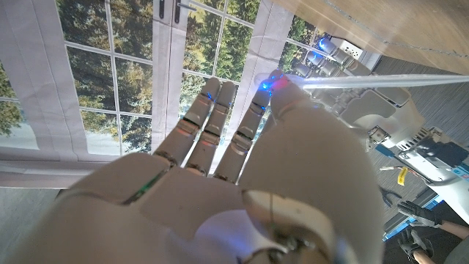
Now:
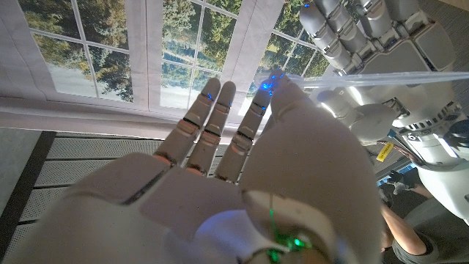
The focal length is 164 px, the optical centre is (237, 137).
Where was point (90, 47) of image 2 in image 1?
[121, 115]
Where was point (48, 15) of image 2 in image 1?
[95, 96]
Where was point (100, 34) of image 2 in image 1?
[130, 105]
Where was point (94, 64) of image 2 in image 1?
[122, 129]
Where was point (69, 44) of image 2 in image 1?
[106, 115]
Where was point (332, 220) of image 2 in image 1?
on the gripper
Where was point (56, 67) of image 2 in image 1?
[91, 134]
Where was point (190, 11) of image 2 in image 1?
[202, 83]
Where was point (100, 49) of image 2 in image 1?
[129, 116]
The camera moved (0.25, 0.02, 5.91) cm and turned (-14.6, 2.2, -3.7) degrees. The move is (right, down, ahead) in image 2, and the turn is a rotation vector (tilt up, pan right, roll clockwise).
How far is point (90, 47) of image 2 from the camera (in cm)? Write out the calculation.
In image 1: (121, 115)
Lens distortion: small, but non-square pixels can throw off triangulation
Depth by eye ≈ 51.5 cm
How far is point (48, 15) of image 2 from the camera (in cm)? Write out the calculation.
In image 1: (95, 96)
Lens distortion: small, but non-square pixels can throw off triangulation
Depth by eye ≈ 44.2 cm
